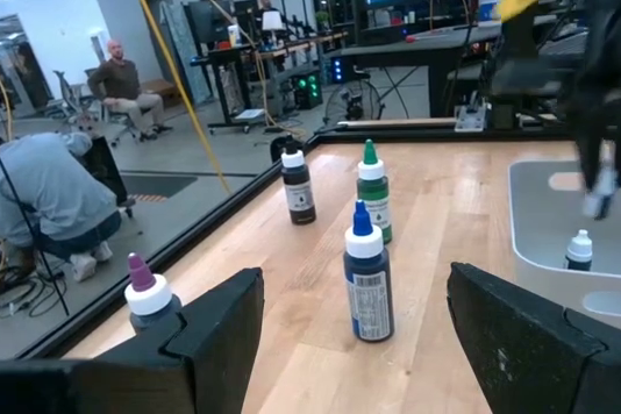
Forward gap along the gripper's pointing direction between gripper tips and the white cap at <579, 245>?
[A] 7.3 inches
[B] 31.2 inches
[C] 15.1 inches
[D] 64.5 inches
A
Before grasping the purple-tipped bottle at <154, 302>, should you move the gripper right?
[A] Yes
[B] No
B
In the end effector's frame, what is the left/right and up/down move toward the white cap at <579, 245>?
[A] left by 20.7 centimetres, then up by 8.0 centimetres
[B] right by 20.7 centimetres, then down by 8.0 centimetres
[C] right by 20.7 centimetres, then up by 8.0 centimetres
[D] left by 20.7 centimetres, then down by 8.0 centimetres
B
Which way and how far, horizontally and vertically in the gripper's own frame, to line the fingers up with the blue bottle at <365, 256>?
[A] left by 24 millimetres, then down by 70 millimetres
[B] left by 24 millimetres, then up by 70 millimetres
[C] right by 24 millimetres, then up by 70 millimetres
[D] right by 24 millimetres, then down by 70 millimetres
D
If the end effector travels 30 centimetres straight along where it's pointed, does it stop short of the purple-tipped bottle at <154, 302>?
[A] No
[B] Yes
A
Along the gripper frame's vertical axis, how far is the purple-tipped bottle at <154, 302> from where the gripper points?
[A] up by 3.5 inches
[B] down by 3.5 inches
B
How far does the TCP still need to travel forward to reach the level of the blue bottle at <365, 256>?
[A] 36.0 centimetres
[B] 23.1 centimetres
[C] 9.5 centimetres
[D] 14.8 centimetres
D
